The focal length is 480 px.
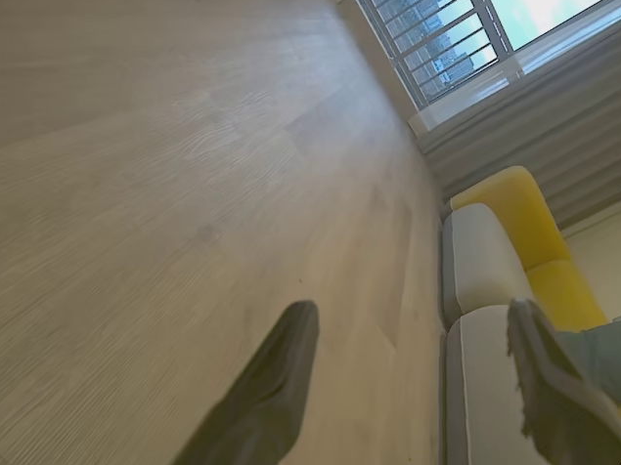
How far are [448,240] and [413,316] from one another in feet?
3.00

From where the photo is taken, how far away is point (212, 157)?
117.4 cm

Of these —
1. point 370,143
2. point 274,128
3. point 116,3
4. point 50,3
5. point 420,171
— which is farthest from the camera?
point 420,171

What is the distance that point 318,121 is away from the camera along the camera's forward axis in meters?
1.92

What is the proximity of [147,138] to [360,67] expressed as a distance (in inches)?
95.20

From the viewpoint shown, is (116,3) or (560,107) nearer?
(116,3)

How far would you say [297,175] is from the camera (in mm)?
1509

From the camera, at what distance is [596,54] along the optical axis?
3.19 meters

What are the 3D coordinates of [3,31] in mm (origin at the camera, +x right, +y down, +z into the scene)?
(-459, -305, 852)

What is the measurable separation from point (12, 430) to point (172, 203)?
490 mm

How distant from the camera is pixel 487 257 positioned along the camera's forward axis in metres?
2.17

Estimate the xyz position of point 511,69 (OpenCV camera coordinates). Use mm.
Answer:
(1490, -1240, 3447)

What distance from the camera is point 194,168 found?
1095 millimetres

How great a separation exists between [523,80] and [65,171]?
337.0 centimetres

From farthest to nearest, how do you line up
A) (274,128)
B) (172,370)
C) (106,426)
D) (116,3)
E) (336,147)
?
(336,147) → (274,128) → (116,3) → (172,370) → (106,426)

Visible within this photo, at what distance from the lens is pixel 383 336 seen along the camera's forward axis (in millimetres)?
1468

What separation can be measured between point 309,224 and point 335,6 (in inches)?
100.48

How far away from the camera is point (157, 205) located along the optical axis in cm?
94.4

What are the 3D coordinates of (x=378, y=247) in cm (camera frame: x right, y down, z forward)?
(25.5, 5.7, 182.5)

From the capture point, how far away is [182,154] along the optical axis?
1085 millimetres

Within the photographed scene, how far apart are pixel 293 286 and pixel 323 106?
1.11 meters

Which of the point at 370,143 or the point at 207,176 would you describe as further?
the point at 370,143
